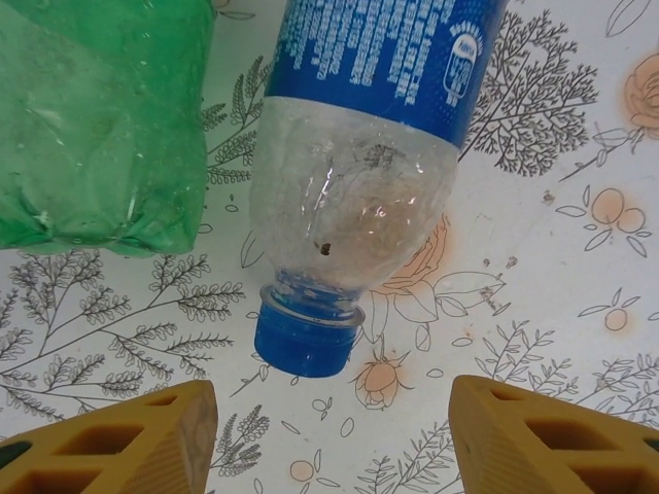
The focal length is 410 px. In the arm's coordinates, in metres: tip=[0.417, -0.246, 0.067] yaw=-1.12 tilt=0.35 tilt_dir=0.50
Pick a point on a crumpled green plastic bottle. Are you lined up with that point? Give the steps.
Crumpled green plastic bottle: at (98, 124)
Spot straight below the gripper: (335, 359)
Offset right in the picture ≈ -0.047 m
Offset up in the picture ≈ 0.063 m
Picture right, in the arm's axes = (cos(yaw), sin(yaw)) = (cos(-1.12), sin(-1.12)) = (0.436, -0.900)
Picture up, in the arm's axes = (-sin(yaw), cos(yaw)) = (0.900, 0.436)
Move = offset right × picture right + offset up × picture up = -0.047 × (0.436, -0.900) + 0.063 × (0.900, 0.436) = (0.036, 0.070) m
Goal = tip + move = (0.417, -0.246) + (0.036, 0.070) = (0.453, -0.176) m
Distance to move = √(0.036² + 0.070²) = 0.079 m
Lined up (within 0.02 m)? 0.079 ≥ 0.02, so no
